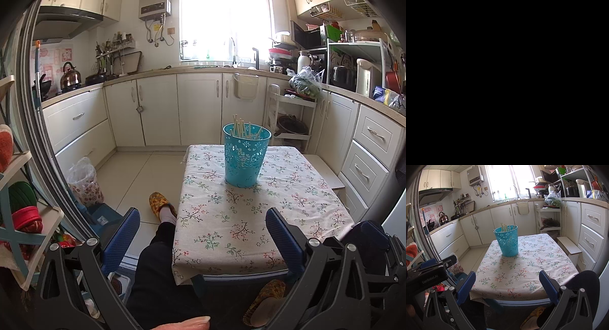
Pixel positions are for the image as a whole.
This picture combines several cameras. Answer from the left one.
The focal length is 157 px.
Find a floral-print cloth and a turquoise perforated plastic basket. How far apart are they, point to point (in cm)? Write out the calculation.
Floral-print cloth: pixel (254, 228), depth ~ 32.1 cm
Turquoise perforated plastic basket: pixel (246, 158), depth ~ 38.5 cm
Gap in the image plane ~ 16.2 cm
Depth gap = 38.5 - 32.1 = 6.4 cm
Straight-line distance = sqrt(gap in the image plane**2 + depth gap**2) = sqrt(16.2**2 + 6.4**2) = 17.4 cm
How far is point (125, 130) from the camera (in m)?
1.400
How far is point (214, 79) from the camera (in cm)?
110.7
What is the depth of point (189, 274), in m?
0.258
